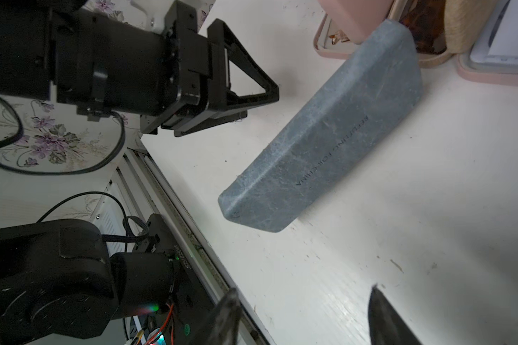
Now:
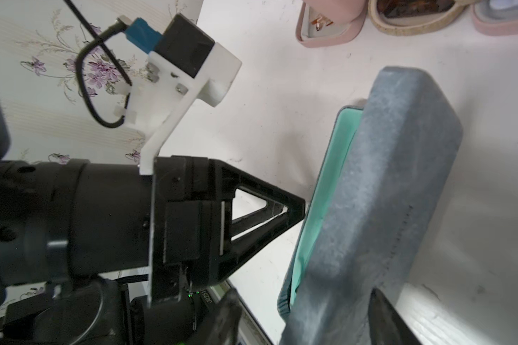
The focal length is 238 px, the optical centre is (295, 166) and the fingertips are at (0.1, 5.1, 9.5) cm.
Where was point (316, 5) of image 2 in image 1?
[340, 24]
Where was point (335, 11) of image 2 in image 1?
[354, 31]
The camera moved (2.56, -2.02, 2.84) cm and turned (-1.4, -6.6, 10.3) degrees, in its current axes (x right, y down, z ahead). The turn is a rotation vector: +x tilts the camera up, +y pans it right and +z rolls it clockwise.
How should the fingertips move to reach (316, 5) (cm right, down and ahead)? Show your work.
In image 1: (340, 24)
Lens distortion: small
Without the rotation = (340, 24) rotated by (1.4, 6.6, -10.3) degrees = (342, 4)
Shift in x = 342 - 316 = 26 px
Pixels from centre = 342 - 295 = 47 px
Depth = (focal length * move right - pixels from centre * move ahead) / shift = (238 * 2.56 - 47 * 2.84) / 26 = (609.28 - 133.48) / 26 = 475.8 / 26 = 18.3 cm
Right of the camera ~ 1.6 cm
Down from the camera ~ -11.6 cm
From the fingertips = (right, down, depth) - fingertips = (1.6, -11.6, 18.3) - (0.1, 5.1, 9.5) = (1.5, -16.7, 8.8) cm
Would the fingertips close on that exact spot? no
